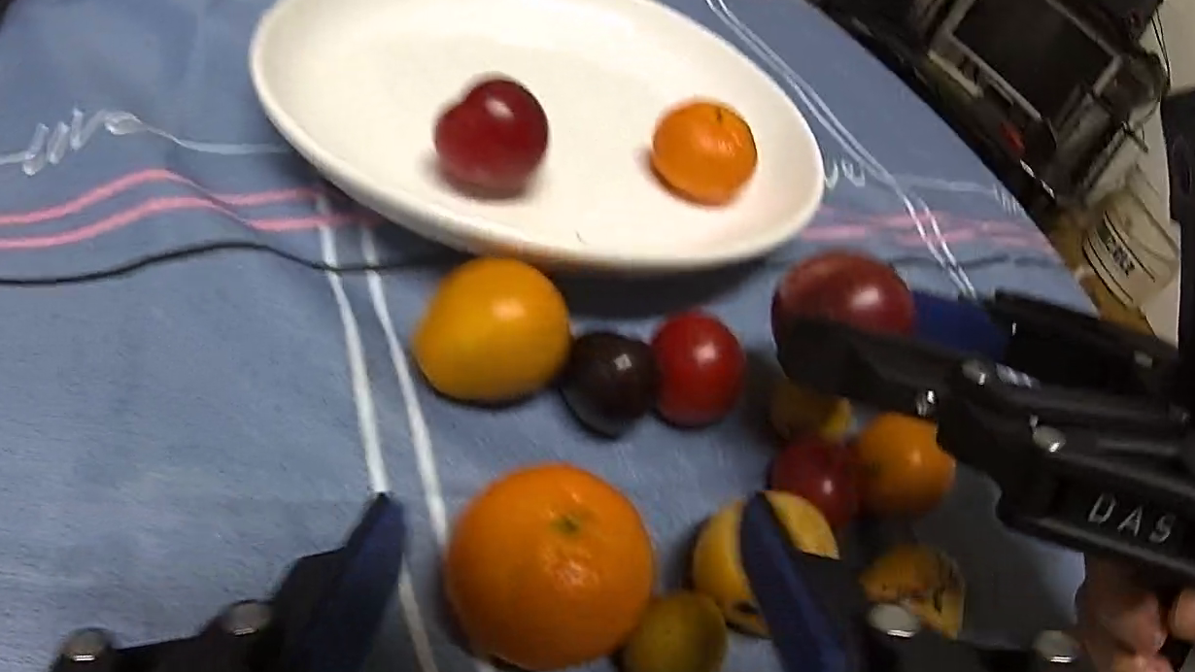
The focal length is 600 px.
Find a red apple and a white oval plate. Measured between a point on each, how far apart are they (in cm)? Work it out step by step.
Red apple: pixel (491, 139), depth ~ 18.4 cm
White oval plate: pixel (366, 50), depth ~ 24.4 cm
Difference across the image ~ 9.9 cm
Depth difference = 24.4 - 18.4 = 6.0 cm
Straight-line distance = sqrt(difference across the image**2 + depth difference**2) = sqrt(9.9**2 + 6.0**2) = 11.6 cm
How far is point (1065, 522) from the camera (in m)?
0.07
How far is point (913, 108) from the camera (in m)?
0.44
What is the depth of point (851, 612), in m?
0.07
